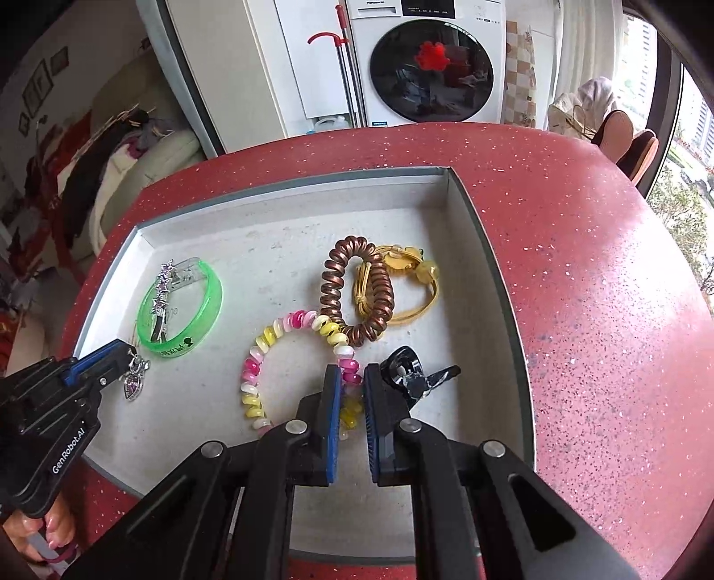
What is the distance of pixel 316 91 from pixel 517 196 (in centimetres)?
111.1

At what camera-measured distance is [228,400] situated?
5.26 inches

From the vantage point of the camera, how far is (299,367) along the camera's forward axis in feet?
0.452

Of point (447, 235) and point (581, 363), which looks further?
point (447, 235)

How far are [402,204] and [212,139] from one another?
0.998 metres

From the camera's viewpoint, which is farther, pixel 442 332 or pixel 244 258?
pixel 244 258

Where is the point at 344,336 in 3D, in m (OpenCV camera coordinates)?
(-0.003, 0.015, 0.132)

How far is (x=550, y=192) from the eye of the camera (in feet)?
0.623

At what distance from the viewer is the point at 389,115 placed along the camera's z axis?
0.941 m

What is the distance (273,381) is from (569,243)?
22.8 cm

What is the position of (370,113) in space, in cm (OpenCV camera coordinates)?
(8.3, -76.1, 90.3)

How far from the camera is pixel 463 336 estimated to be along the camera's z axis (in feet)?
0.438

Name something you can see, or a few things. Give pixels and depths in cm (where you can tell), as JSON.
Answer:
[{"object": "red table", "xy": [603, 312]}, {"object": "black clip", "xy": [415, 375], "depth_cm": 11.6}, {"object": "brown coil tie", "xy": [357, 286]}, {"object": "silver pendant", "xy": [134, 379], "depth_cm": 14.1}, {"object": "tray", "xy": [491, 286], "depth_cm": 11.8}, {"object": "yellow cord bracelet", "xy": [415, 277]}]

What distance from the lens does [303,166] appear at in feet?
0.850

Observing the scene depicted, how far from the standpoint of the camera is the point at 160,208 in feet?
0.950

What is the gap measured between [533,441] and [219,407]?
0.493 ft

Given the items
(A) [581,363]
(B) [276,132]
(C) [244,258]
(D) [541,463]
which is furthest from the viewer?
(B) [276,132]

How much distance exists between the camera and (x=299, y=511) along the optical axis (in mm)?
100
